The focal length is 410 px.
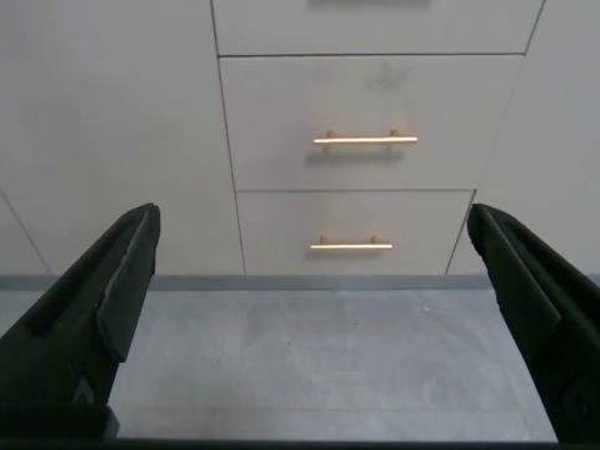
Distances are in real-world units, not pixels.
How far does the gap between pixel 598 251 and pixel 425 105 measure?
56.0cm

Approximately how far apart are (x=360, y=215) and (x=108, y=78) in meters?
0.471

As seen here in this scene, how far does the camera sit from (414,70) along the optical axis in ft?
1.880

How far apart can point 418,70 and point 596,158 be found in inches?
14.53

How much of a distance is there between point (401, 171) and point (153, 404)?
0.586 metres

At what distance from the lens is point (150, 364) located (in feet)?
2.461

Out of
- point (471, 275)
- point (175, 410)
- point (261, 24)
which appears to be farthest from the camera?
point (471, 275)

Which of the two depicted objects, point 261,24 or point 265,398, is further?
point 265,398

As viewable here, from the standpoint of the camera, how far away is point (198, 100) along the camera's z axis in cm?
59.3

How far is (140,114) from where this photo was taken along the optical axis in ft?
1.979

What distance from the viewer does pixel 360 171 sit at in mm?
694

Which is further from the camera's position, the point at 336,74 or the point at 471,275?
the point at 471,275

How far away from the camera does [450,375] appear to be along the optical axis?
741mm

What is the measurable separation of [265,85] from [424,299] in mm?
547

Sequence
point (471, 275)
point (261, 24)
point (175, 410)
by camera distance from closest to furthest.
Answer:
1. point (261, 24)
2. point (175, 410)
3. point (471, 275)

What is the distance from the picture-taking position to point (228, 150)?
0.655 metres

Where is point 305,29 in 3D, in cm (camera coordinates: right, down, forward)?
(0.7, -25.4, 52.7)

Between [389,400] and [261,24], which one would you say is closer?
[261,24]

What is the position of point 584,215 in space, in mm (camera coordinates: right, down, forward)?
(542, -18, 790)

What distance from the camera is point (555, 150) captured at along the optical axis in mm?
678

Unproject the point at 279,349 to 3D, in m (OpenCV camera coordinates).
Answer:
(-0.040, 0.235, 0.772)

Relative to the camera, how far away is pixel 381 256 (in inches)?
33.80

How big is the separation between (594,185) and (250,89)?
2.057ft
